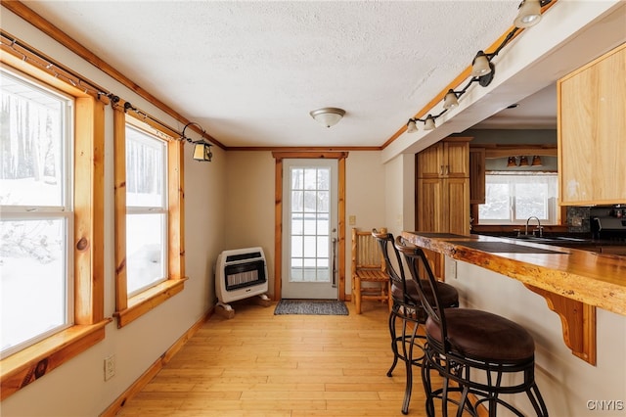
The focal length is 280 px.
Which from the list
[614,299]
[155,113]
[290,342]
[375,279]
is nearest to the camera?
[614,299]

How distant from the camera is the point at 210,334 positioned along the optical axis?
9.64 feet

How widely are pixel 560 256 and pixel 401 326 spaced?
7.79 ft

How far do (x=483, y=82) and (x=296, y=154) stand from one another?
2.67 m

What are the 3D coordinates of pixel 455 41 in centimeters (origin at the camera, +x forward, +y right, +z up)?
(146, 73, 86)

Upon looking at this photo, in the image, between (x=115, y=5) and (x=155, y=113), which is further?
(x=155, y=113)

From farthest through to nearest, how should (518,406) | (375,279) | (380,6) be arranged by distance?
(375,279) > (518,406) > (380,6)

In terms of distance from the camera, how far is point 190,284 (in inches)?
115

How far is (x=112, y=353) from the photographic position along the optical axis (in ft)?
5.86

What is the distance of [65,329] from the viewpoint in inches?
60.8

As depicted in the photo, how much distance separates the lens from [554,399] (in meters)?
1.31

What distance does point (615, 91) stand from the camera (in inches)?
41.6

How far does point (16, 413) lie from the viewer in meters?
1.19

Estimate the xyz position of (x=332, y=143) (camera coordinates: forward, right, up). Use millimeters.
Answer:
(3740, 253, 863)

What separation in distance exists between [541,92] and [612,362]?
2.39 m

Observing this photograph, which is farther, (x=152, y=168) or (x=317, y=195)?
(x=317, y=195)

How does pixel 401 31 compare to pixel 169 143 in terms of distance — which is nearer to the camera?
pixel 401 31

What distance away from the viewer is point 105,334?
1.71m

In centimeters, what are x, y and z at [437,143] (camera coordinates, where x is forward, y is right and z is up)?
(331, 147, 76)

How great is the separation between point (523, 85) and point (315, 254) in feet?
10.1

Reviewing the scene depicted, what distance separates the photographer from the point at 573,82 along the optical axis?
1.25m

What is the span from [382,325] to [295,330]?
97 centimetres

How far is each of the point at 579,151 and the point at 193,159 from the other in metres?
2.95
